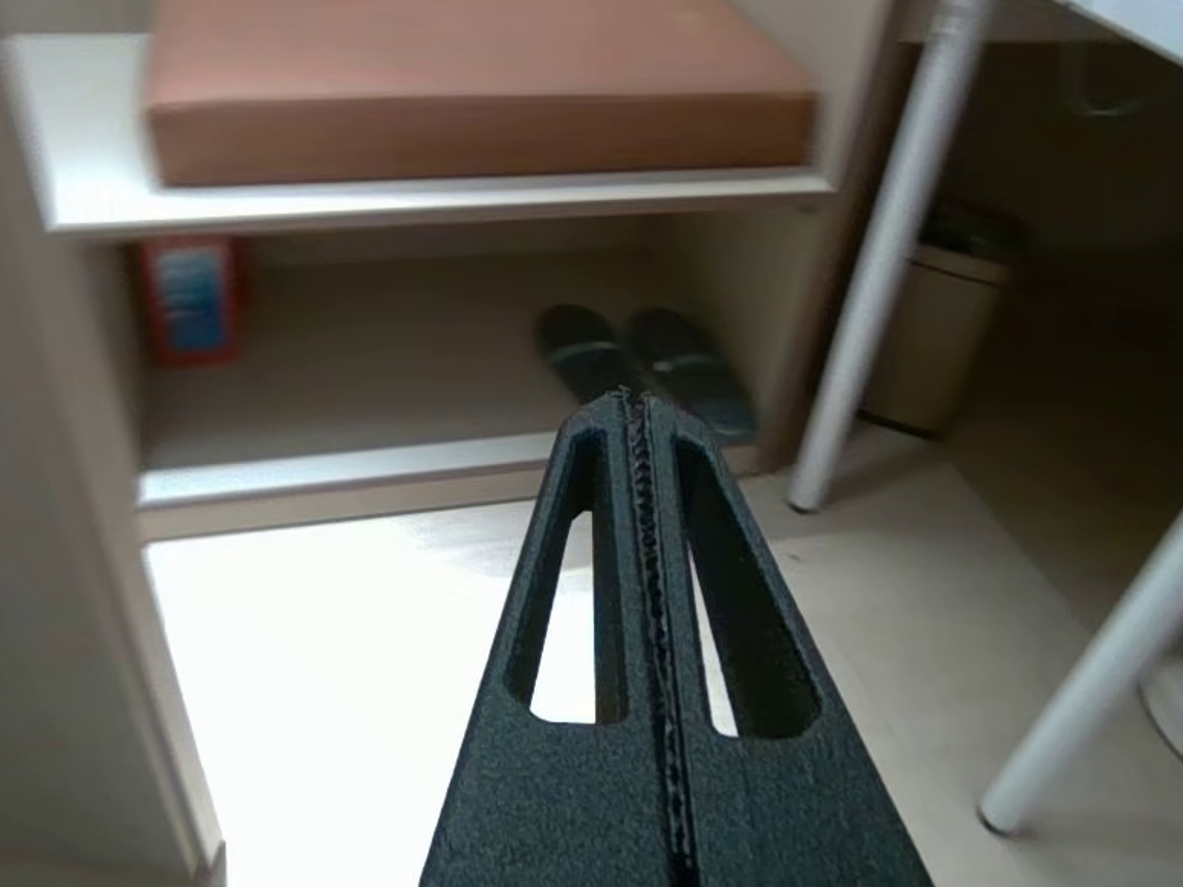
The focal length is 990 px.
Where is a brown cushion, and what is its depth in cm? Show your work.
Position in the image: (344, 66)
Opposite edges: (149, 73), (782, 51)
Size in the image = √((782 − 149)² + (73 − 51)²) = 633 px
True size ≈ 68.0 cm
Distance = focal length × true size / size in the image = 990 × 68.0 / 633 = 106.4 cm
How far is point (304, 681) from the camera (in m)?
1.068
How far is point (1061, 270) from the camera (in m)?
1.820
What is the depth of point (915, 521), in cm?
131.5
